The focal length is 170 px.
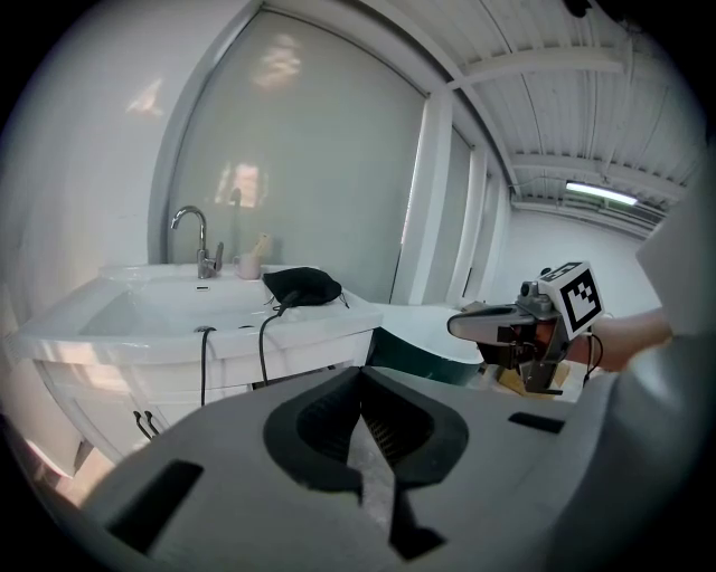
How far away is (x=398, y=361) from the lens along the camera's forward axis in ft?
2.022

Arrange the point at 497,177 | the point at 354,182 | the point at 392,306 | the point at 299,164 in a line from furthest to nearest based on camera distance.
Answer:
the point at 497,177 → the point at 392,306 → the point at 354,182 → the point at 299,164

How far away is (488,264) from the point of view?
89.48 inches

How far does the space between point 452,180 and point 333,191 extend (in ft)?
4.620

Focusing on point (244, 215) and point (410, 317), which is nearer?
point (244, 215)

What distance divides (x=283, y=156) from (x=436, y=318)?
1.562m

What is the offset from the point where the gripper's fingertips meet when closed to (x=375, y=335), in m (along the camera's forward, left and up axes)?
(0.566, -0.067, -0.158)

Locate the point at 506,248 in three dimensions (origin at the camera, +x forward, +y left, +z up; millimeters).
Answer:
(2643, -2915, 705)

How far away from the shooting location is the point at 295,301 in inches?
19.59

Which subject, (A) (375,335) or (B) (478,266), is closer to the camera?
(A) (375,335)

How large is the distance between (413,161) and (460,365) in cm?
153.4

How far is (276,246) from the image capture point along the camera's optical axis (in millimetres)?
811

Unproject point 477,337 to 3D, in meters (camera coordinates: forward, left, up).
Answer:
(0.173, -0.144, -0.064)

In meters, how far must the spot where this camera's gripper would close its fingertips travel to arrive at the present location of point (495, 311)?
0.195

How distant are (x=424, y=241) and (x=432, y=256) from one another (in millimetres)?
179

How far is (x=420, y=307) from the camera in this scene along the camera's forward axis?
1346 mm

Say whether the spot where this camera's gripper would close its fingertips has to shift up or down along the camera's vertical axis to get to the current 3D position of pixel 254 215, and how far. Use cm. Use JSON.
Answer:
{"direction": "up", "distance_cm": 38.6}

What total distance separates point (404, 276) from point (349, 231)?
0.622 meters

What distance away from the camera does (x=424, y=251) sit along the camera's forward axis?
4.225ft

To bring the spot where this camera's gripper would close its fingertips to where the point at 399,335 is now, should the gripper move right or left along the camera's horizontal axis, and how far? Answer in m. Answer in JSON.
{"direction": "right", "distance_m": 0.152}

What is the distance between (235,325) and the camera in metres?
0.496

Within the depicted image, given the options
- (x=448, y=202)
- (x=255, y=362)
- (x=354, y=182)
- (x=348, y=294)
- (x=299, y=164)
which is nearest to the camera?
(x=255, y=362)

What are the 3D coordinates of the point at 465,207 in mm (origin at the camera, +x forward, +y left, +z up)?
(1791, -1356, 967)

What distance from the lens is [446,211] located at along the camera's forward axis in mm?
1555

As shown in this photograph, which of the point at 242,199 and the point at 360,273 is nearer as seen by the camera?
the point at 242,199

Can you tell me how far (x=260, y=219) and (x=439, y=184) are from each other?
131.6 cm

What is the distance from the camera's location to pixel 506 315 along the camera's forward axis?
6.38 inches
